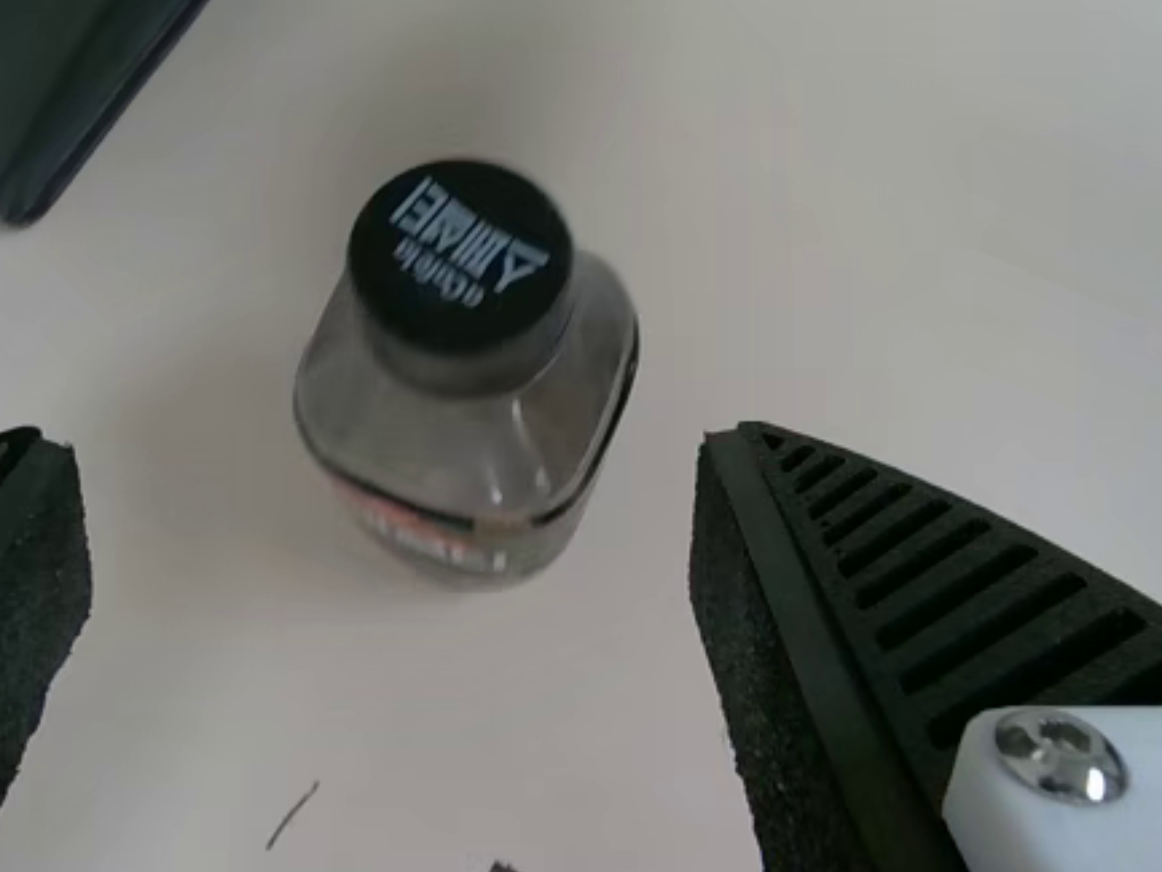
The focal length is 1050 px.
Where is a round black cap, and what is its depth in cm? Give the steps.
Location: (462, 250)
Endpoints: (359, 294), (562, 217)
Apparent size = √((562 − 359)² + (294 − 217)²) = 217 px
True size ≈ 3.6 cm
Distance from the camera = focal length × true size / apparent size = 1050 × 3.6 / 217 = 17.4 cm
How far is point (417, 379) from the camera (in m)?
0.181
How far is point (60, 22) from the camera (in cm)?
33.6
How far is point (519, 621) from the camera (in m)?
0.311
